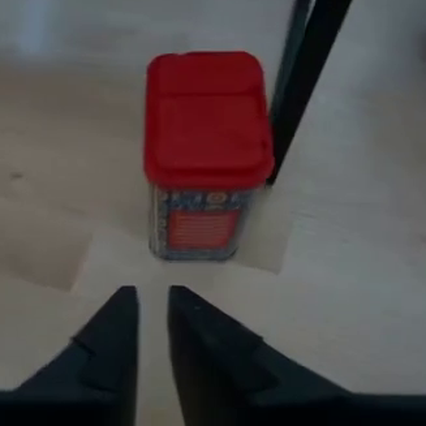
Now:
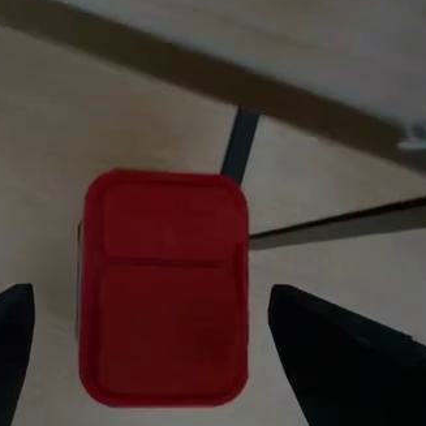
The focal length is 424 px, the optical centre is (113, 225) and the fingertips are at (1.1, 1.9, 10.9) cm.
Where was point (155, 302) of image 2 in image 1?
[197, 116]
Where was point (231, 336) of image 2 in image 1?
[256, 132]
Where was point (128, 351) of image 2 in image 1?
[178, 143]
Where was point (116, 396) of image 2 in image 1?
[171, 172]
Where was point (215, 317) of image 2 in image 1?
[243, 122]
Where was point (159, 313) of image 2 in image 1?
[200, 121]
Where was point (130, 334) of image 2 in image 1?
[180, 133]
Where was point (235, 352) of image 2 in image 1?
[260, 141]
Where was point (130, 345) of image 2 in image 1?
[180, 140]
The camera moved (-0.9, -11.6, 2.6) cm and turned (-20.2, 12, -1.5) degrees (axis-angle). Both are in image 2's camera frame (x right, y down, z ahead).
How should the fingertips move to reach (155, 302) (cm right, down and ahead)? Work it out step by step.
In image 1: (197, 116)
Lens distortion: small
Without the rotation = (197, 116) rotated by (20.2, -12, 1.5) degrees = (118, -62)
Disparity in y = -62 - 302 = -364 px
Pixels from centre = -62 - 225 = -287 px
Depth = (focal length · move down - pixels from centre · move ahead) / disparity = (424 · (-11.6) - (-287) · 2.6) / (-364) = (-4918.4 - (-746.2)) / (-364) = -4172.2 / (-364) = 11.5 cm
Right of the camera = (x - centre x) · depth / focal length = (155 - 113) · 11.5 / 424 = 1.1 cm
Down from the camera = (y - centre y) · depth / focal length = (302 - 225) · 11.5 / 424 = 2.1 cm
Offset = (right, down, depth) - fingertips = (1.1, 2.1, 11.5) - (1.1, 1.9, 10.9) = (0.0, 0.2, 0.6) cm
Between the fingers? yes
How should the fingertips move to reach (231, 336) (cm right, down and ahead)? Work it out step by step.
In image 1: (256, 132)
Lens distortion: small
Without the rotation = (256, 132) rotated by (20.2, -12, 1.5) degrees = (180, -33)
Disparity in y = -33 - 336 = -369 px
Pixels from centre = -33 - 225 = -258 px
Depth = (focal length · move down - pixels from centre · move ahead) / disparity = (424 · (-11.6) - (-258) · 2.6) / (-369) = (-4918.4 - (-670.8)) / (-369) = -4247.6 / (-369) = 11.5 cm
Right of the camera = (x - centre x) · depth / focal length = (231 - 113) · 11.5 / 424 = 3.2 cm
Down from the camera = (y - centre y) · depth / focal length = (336 - 225) · 11.5 / 424 = 3.0 cm
Offset = (right, down, depth) - fingertips = (3.2, 3.0, 11.5) - (1.1, 1.9, 10.9) = (2.1, 1.1, 0.6) cm
Between the fingers? maybe
